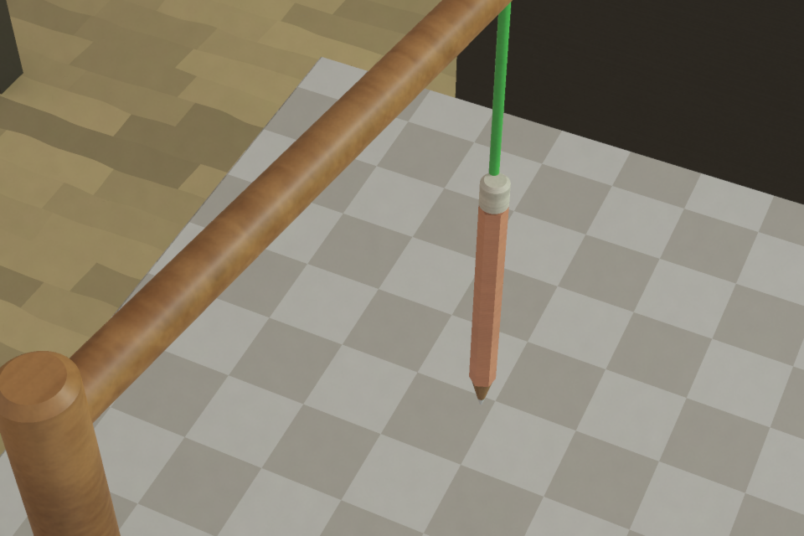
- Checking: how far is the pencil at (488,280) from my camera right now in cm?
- 40 cm
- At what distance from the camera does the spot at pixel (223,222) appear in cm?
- 27 cm
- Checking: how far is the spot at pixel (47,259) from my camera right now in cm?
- 202 cm
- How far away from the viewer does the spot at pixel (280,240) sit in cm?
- 83 cm
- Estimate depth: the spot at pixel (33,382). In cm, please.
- 24 cm
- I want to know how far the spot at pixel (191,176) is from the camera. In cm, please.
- 213 cm
